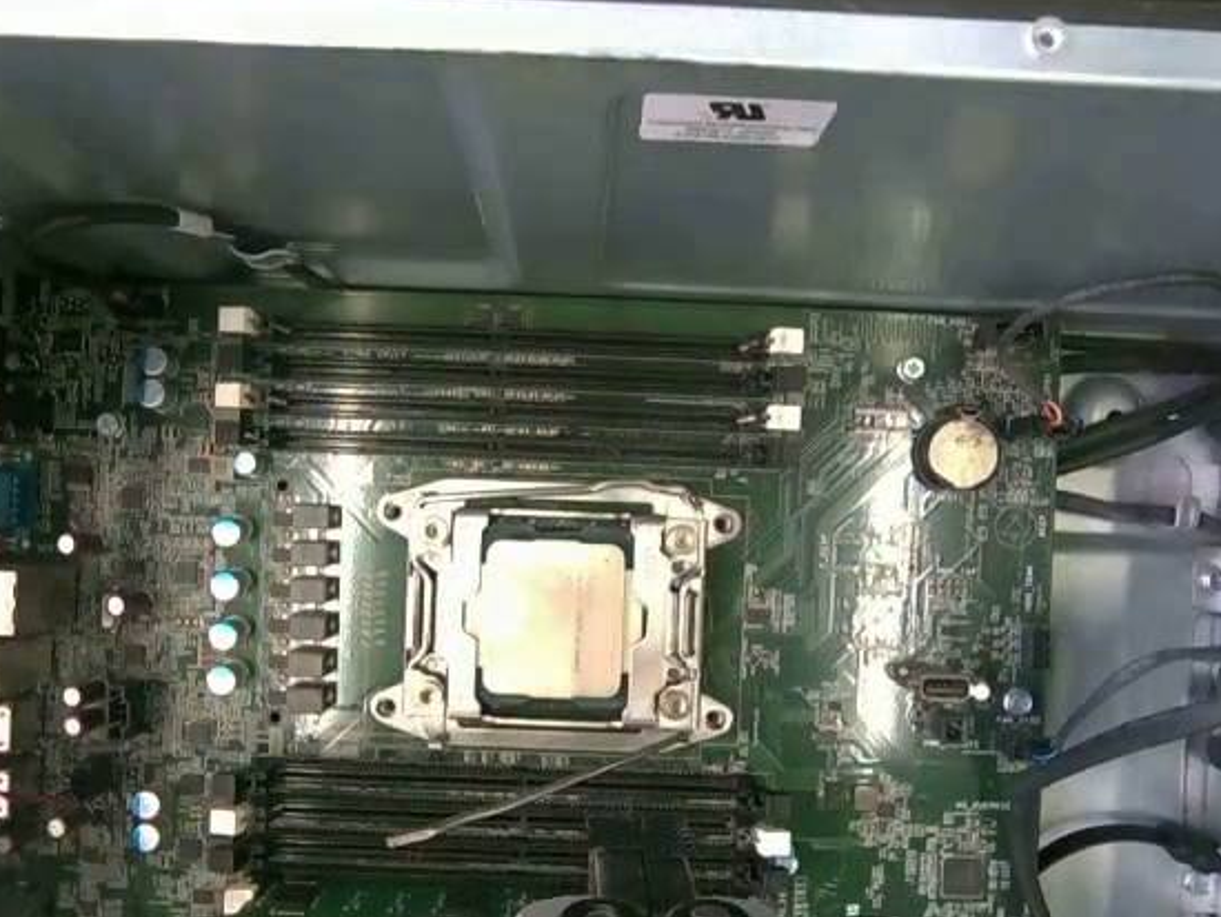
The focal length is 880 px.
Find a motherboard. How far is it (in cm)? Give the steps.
Pixel: (378, 562)
Edges: (52, 658), (1042, 692)
Size in pixels = √((1042 − 52)² + (692 − 658)²) = 991 px
Actual size ≈ 29.0 cm
Distance = focal length × actual size / size in pixels = 880 × 29.0 / 991 = 25.8 cm
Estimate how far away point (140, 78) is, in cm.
13.2
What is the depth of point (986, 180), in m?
0.161
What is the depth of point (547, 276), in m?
0.241
